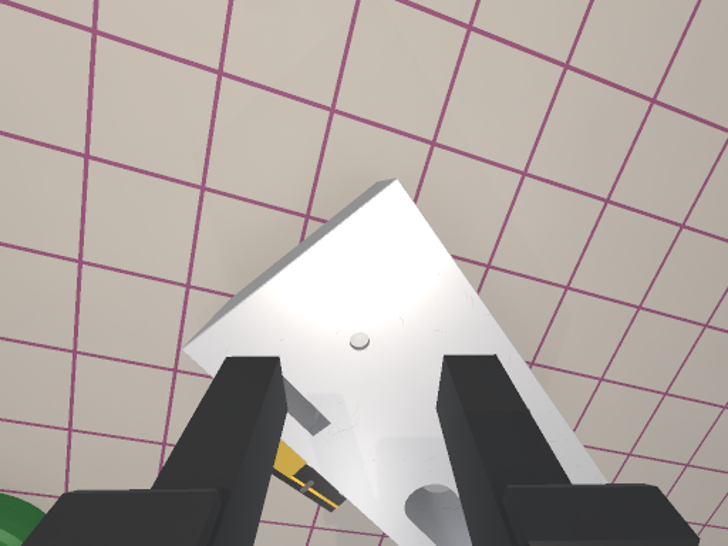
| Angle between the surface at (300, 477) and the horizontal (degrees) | 0 |
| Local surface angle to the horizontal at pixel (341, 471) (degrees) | 0 |
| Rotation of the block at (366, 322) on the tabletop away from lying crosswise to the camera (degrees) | 52 |
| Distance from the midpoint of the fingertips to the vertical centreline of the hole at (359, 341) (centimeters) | 1.1 |
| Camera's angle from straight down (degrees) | 16 |
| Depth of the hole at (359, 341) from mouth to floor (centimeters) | 0.3 |
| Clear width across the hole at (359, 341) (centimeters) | 0.9 |
